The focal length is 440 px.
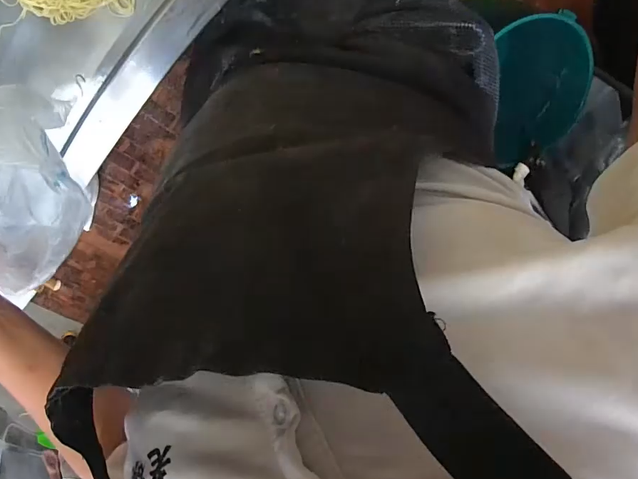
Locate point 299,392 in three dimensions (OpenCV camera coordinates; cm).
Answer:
(-1.0, 6.6, 18.2)

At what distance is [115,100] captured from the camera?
0.467 metres

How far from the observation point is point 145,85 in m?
0.462

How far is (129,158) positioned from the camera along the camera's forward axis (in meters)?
0.504

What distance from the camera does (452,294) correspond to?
164mm

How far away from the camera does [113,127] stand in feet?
1.594

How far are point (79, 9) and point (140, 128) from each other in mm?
163

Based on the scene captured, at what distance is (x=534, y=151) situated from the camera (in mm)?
1115

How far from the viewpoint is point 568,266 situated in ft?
0.514

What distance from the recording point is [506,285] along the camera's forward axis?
6.34 inches

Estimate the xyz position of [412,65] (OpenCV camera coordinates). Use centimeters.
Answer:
(8.0, -15.1, 35.6)

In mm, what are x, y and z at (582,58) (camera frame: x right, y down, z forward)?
(664, -446, 899)

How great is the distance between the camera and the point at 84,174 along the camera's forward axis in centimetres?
51.4
